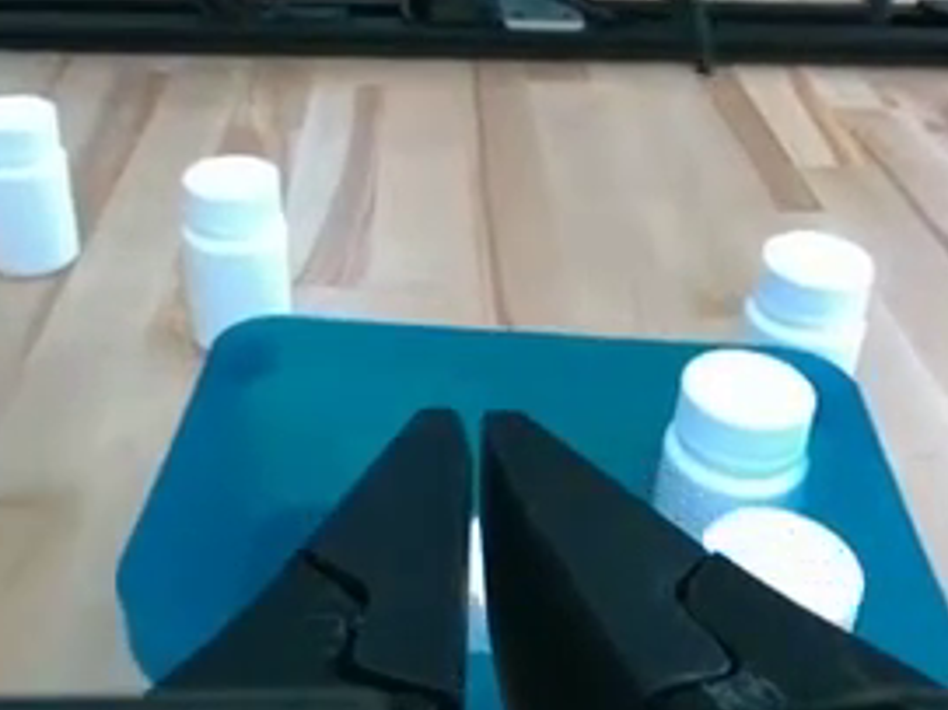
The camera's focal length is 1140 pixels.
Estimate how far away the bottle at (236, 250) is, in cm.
41.9
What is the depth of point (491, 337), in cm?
33.2
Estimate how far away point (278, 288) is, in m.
0.440
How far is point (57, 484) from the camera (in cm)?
38.2
